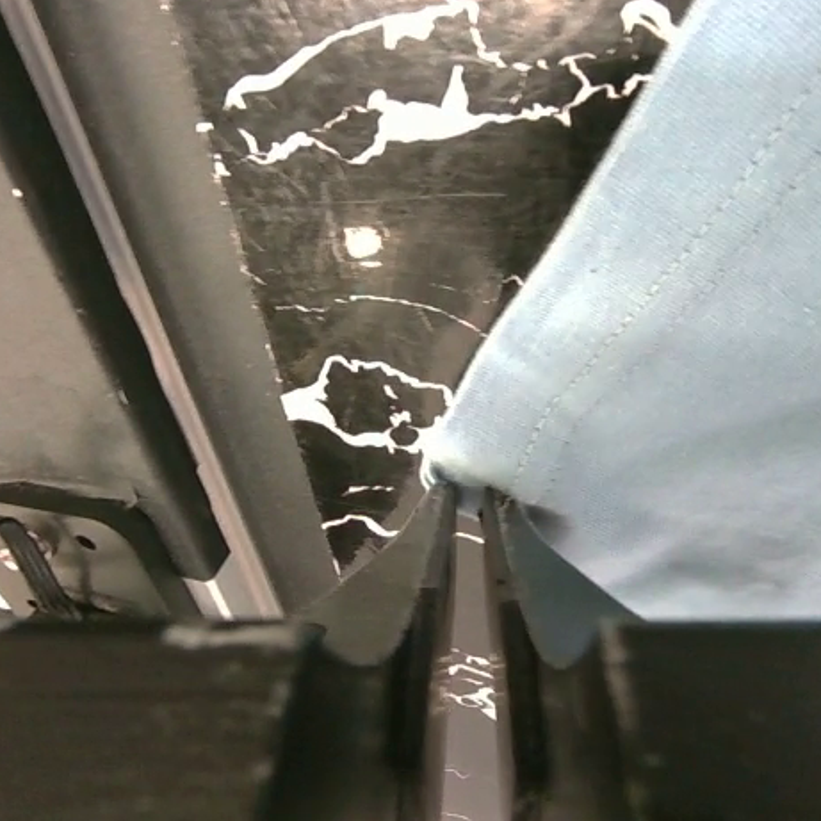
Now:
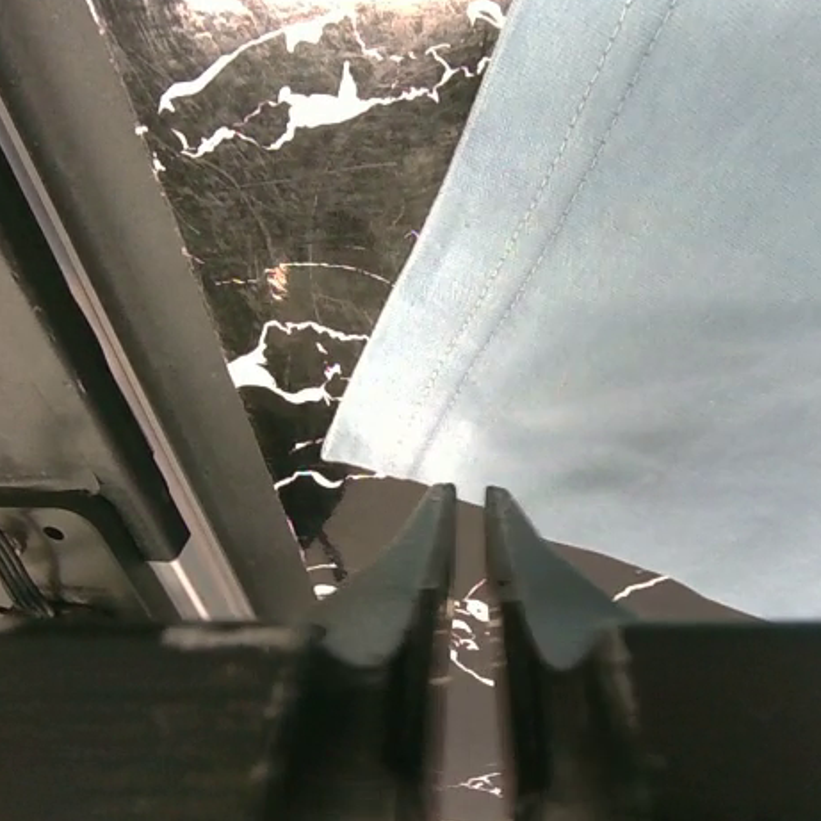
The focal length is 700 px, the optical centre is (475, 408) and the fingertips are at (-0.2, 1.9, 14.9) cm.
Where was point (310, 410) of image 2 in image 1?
[370, 455]
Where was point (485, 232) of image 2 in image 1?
[615, 281]
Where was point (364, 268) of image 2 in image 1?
[450, 311]
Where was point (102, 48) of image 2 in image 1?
[166, 27]
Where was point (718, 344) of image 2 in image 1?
out of view
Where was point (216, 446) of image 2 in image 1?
[265, 465]
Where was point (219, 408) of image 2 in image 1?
[271, 429]
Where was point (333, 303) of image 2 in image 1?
[409, 346]
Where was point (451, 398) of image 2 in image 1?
[544, 462]
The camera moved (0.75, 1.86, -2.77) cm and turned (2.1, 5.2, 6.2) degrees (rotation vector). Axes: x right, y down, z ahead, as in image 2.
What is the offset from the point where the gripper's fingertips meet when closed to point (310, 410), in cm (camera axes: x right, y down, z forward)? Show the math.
In image 1: (370, 455)
Lens distortion: small
With the camera's turn undone = (370, 455) rotated by (-2.1, -5.2, -6.2) degrees = (311, 497)
Shift in y = 497 - 410 = 87 px
Pixels from centre = 497 - 408 = 89 px
Depth = (focal length * move down - pixels from centre * move ahead) / shift = (700 * 1.86 - 89 * (-2.77)) / 87 = (1302 - (-246.53)) / 87 = 1548.53 / 87 = 17.8 cm
Right of the camera = (x - centre x) * depth / focal length = (310 - 475) * 17.8 / 700 = -4.2 cm
Down from the camera = (y - centre y) * depth / focal length = (410 - 408) * 17.8 / 700 = 0.1 cm
Offset = (right, down, depth) - fingertips = (-4.2, 0.1, 17.8) - (-0.2, 1.9, 14.9) = (-4.0, -1.8, 2.9) cm
Between the fingers? no
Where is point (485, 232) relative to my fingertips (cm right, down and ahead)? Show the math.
In image 1: (615, 281)
Lens distortion: small
With the camera's turn undone = (615, 281) rotated by (-2.1, -5.2, -6.2) degrees = (537, 298)
Shift in y = 298 - 232 = 66 px
Pixels from centre = 298 - 408 = -110 px
Depth = (focal length * move down - pixels from centre * move ahead) / shift = (700 * 1.86 - (-110) * (-2.77)) / 66 = (1302 - 304.7) / 66 = 997.3 / 66 = 15.1 cm
Right of the camera = (x - centre x) * depth / focal length = (485 - 475) * 15.1 / 700 = 0.2 cm
Down from the camera = (y - centre y) * depth / focal length = (232 - 408) * 15.1 / 700 = -3.8 cm
Offset = (right, down, depth) - fingertips = (0.2, -3.8, 15.1) - (-0.2, 1.9, 14.9) = (0.4, -5.7, 0.2) cm
Between the fingers? no
